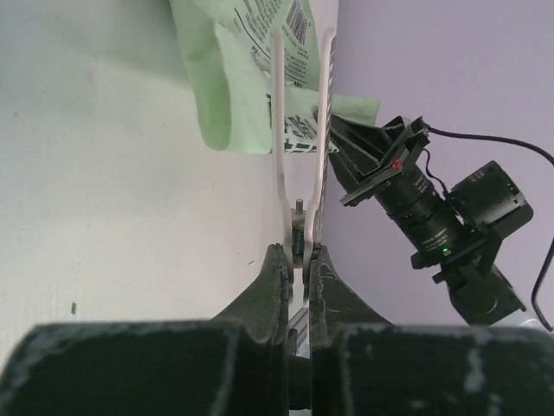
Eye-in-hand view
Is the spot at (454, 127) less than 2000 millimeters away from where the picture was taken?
yes
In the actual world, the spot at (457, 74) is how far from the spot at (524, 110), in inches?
5.4 inches
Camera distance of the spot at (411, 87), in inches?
28.2 inches
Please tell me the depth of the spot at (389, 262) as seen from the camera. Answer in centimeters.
74.7 centimeters
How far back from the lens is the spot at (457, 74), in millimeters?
686 millimeters
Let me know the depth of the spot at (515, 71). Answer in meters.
0.651 meters
